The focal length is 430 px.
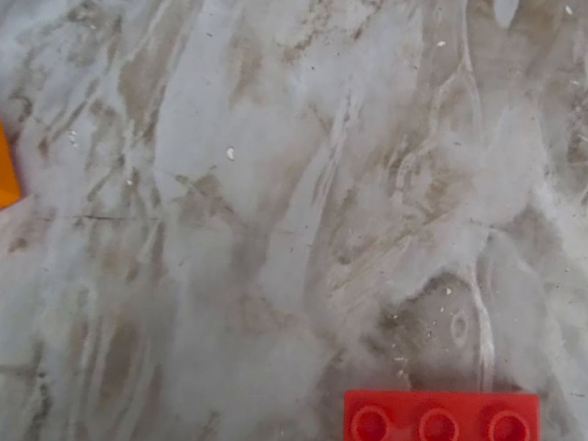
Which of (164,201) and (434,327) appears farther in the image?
(164,201)

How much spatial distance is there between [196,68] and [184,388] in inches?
3.98

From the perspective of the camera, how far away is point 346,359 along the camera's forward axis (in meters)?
0.124

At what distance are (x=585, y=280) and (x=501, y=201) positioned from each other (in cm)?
3.3

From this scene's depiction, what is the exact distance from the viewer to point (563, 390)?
9.9cm

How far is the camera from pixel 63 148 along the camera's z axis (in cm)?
18.0

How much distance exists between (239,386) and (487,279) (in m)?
0.081

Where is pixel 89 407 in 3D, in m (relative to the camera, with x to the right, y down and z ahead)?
(-0.063, 0.057, 0.149)

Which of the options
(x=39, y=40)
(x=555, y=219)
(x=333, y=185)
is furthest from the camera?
(x=39, y=40)

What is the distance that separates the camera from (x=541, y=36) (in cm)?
12.9

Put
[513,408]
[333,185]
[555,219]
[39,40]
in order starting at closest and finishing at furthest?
[513,408] < [555,219] < [333,185] < [39,40]

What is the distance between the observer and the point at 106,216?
166 mm

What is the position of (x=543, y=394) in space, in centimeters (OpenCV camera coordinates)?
(6.9, 4.5, 10.1)

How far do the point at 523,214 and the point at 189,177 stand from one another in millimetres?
109

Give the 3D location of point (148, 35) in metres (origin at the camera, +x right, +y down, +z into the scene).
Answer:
(-0.047, -0.059, 0.181)

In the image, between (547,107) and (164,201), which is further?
(164,201)

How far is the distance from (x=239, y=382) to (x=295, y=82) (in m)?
0.093

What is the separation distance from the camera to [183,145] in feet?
0.536

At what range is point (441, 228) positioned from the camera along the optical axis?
0.124m

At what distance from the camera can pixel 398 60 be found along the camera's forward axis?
144 millimetres

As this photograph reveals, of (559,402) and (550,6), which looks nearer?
(559,402)

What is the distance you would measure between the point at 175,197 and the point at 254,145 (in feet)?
0.102

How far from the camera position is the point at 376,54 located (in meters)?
0.147
